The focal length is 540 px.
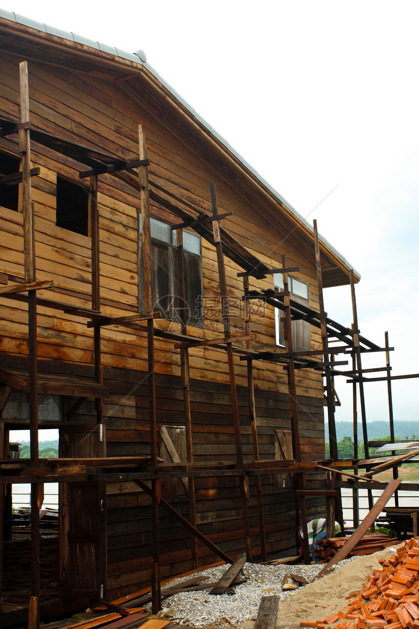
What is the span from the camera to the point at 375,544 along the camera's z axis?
386 inches

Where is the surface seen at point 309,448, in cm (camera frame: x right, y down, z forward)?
(277, 370, 1509)

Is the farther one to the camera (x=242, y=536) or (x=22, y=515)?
(x=22, y=515)

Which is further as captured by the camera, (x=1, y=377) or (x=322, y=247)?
(x=322, y=247)

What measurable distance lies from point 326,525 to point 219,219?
6.65 metres

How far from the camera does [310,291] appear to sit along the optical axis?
16484 mm

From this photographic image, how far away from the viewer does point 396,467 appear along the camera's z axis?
11.3m

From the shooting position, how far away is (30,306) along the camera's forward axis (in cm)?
614

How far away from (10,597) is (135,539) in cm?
202

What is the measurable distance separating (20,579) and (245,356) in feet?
20.6

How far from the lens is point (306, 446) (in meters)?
14.9

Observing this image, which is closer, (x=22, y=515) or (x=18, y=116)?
(x=18, y=116)

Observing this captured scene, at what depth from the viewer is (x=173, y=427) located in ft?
34.2

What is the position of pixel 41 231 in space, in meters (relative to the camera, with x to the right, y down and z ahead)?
(-2.61, -1.29, 8.48)

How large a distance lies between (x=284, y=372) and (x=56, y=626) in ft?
29.1

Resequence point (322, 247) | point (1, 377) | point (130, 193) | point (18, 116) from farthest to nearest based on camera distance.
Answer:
point (322, 247) > point (130, 193) > point (18, 116) > point (1, 377)

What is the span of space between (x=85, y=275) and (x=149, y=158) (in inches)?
135

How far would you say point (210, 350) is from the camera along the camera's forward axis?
11.8 m

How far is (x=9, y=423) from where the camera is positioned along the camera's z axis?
25.5ft

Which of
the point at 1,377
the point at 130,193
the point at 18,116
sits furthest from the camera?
the point at 130,193

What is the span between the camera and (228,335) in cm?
940

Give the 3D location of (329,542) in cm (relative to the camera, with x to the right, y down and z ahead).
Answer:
(228, 436, 1040)

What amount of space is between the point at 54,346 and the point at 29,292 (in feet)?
7.53
